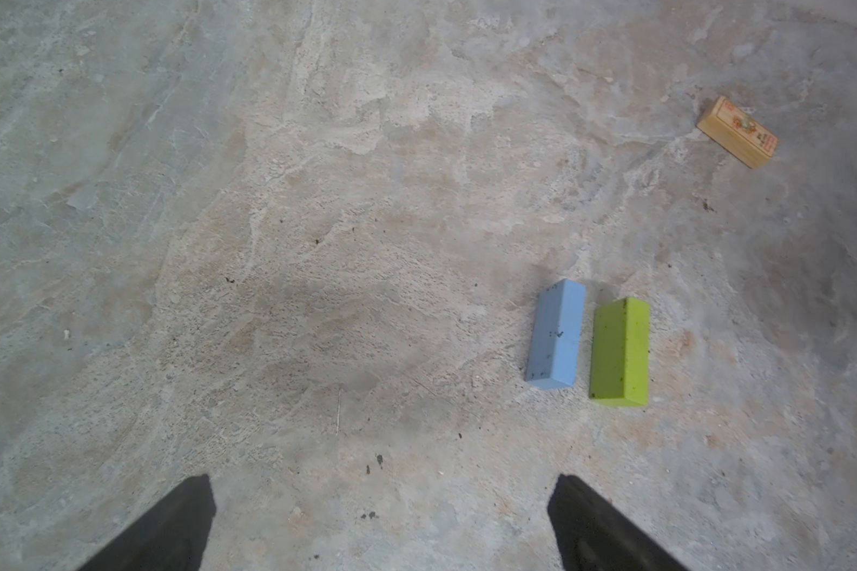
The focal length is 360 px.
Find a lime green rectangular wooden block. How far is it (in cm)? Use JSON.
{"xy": [619, 352], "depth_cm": 22.2}
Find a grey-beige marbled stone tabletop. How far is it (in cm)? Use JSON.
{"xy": [273, 165], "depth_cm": 25.1}
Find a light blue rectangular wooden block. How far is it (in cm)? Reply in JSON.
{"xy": [556, 333], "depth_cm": 21.6}
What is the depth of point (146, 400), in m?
0.199
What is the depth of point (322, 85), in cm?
27.7
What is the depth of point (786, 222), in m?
0.306
